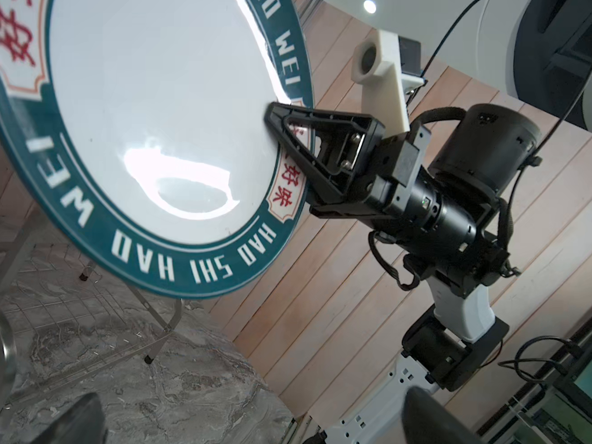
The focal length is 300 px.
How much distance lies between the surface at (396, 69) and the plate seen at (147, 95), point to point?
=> 19.3 centimeters
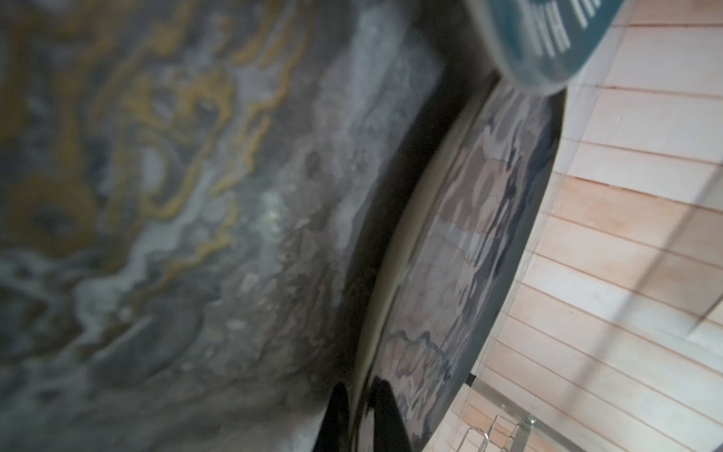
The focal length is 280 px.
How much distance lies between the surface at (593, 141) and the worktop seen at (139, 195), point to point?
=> 55.3 centimeters
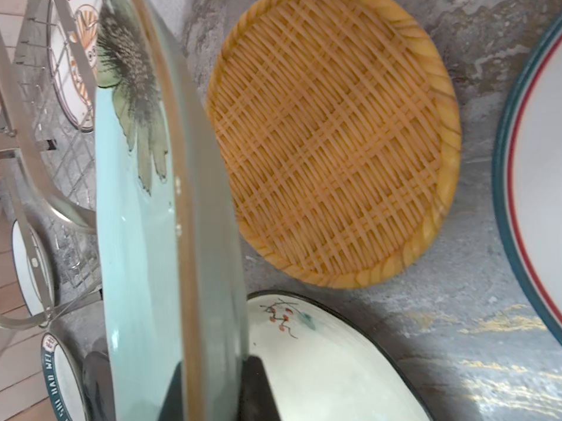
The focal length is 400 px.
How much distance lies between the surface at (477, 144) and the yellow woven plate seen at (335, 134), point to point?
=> 7.6 centimeters
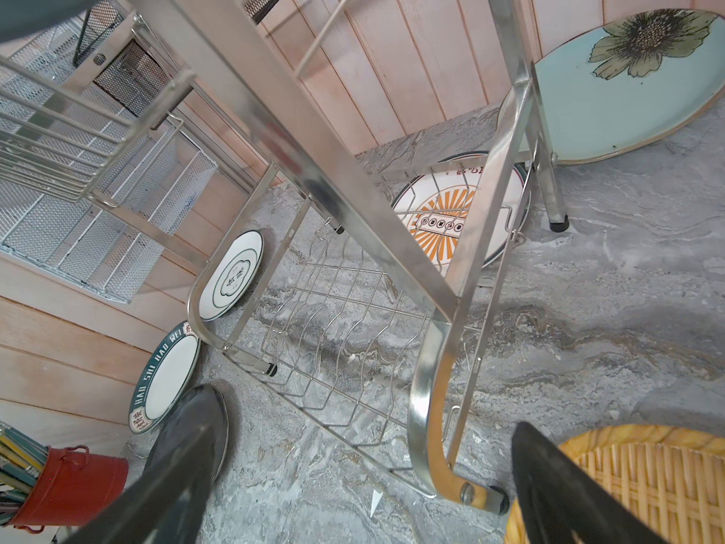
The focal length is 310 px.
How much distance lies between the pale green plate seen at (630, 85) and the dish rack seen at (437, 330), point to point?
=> 36.7 centimeters
